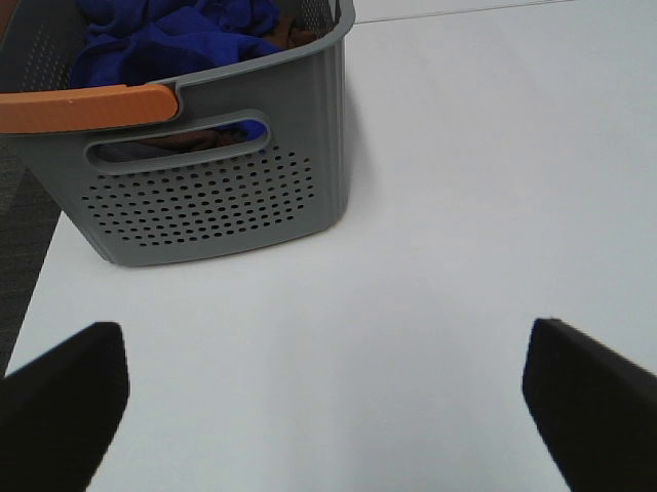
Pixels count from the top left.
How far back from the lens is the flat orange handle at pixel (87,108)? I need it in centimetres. Around 29.8 centimetres.
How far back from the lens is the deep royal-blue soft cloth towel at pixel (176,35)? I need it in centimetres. Around 53.8 centimetres.
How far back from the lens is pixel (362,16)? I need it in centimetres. Around 70.5 centimetres.
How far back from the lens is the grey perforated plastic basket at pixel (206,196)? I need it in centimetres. Around 38.5 centimetres.
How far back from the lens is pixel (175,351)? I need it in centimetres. Around 39.9 centimetres.
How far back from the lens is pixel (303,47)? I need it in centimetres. Around 31.0 centimetres.
